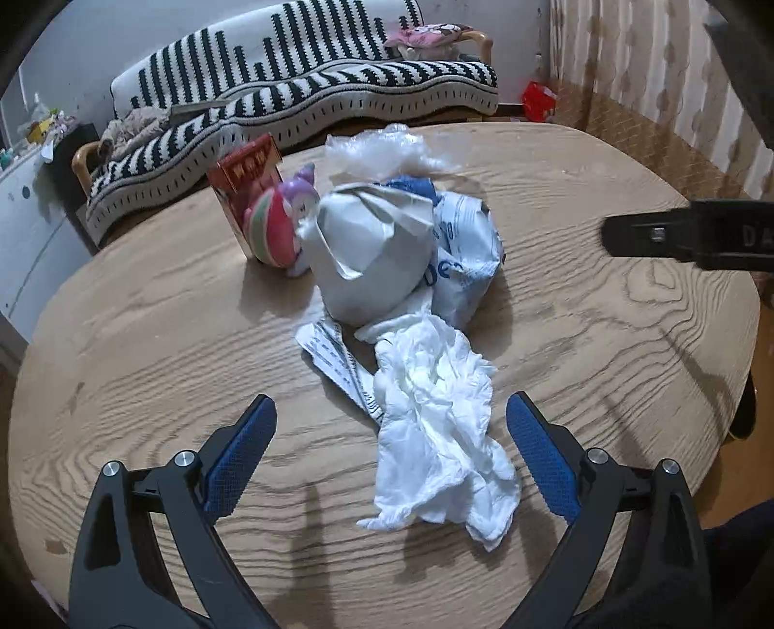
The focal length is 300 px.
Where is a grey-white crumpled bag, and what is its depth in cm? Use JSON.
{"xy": [367, 261], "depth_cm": 13.7}
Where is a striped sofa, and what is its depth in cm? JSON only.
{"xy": [309, 82], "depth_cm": 74.4}
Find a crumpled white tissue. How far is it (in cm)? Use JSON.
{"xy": [435, 426], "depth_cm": 10.4}
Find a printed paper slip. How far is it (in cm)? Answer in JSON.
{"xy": [334, 363], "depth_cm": 15.2}
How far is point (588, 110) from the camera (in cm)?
135.6
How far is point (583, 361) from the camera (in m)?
0.154
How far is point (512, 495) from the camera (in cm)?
9.6
